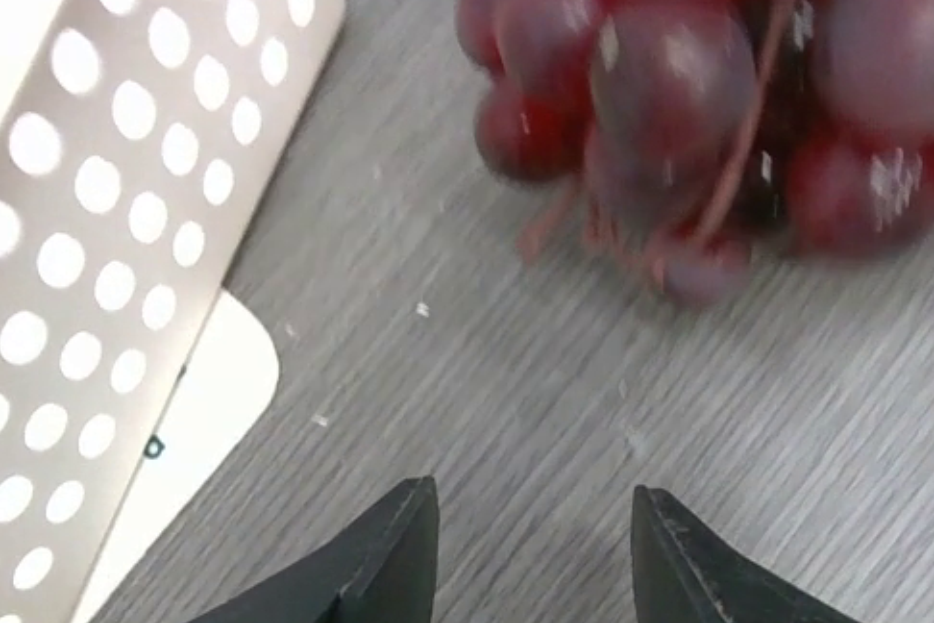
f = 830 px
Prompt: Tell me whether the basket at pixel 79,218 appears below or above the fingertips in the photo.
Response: above

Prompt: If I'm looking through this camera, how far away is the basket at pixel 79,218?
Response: 14.3 centimeters

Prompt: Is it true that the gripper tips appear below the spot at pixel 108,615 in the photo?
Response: no

